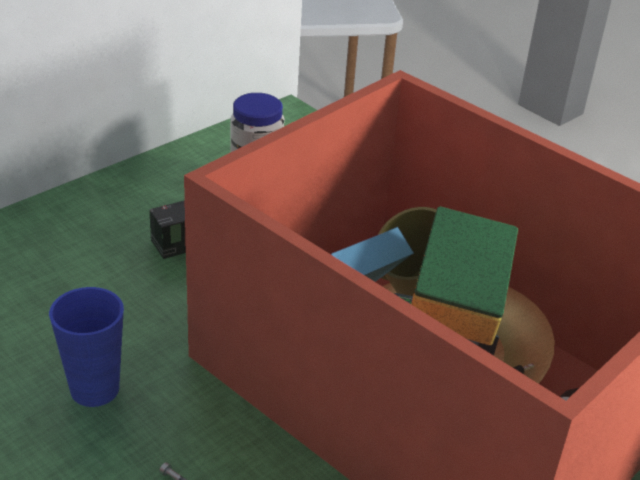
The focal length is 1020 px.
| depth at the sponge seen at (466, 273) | 854 mm. |
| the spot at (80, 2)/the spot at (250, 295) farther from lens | The spot at (80, 2). |
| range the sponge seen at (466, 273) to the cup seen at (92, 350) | 341 mm. |
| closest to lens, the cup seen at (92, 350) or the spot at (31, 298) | The cup seen at (92, 350). |
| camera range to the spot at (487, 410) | 752 mm. |
